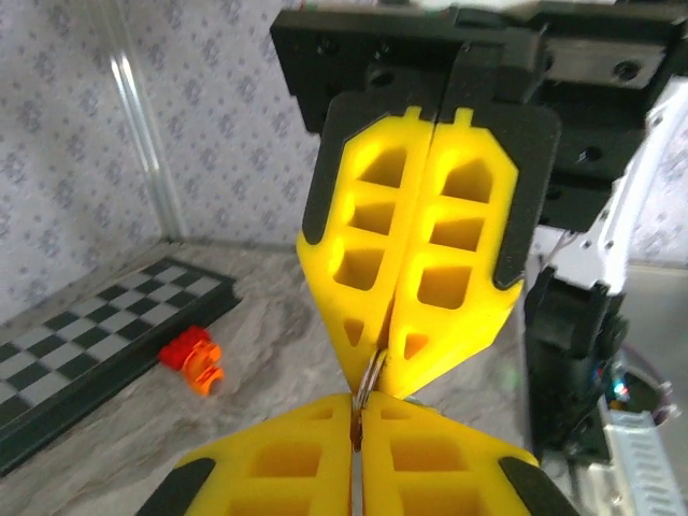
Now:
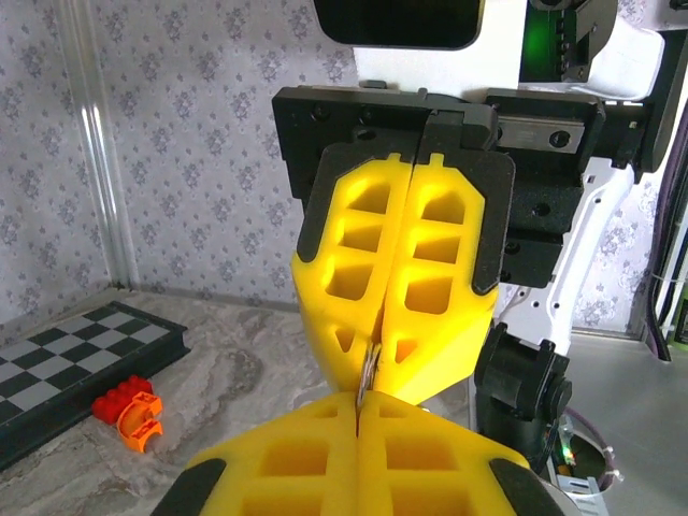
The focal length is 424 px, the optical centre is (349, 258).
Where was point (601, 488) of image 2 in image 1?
[656, 422]
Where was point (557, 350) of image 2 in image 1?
[612, 290]
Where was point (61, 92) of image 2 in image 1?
[91, 52]
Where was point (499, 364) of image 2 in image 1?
[549, 309]
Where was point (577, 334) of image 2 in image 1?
[635, 268]
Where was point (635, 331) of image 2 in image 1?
out of view
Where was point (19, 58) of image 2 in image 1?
[47, 20]
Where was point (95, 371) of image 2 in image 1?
[158, 322]
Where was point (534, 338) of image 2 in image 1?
[586, 279]
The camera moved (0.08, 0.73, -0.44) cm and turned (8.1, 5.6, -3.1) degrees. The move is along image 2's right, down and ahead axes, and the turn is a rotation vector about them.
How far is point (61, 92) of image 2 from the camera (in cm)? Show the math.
Match in image 1: (91, 52)
Lens distortion: small
With the camera's turn undone = (91, 52) rotated by (-8.1, -5.6, 3.1) degrees = (59, 97)
Disparity in y = 97 − 92 = 5 px, too small to triangulate
Depth by eye ≈ 75.2 cm
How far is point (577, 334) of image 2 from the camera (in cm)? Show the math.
Match in image 1: (635, 268)
Lens distortion: small
With the camera's turn undone = (635, 268) rotated by (-8.1, -5.6, 3.1) degrees = (580, 340)
Disparity in y = 340 − 334 = 6 px, too small to triangulate
Depth by eye ≈ 70.7 cm
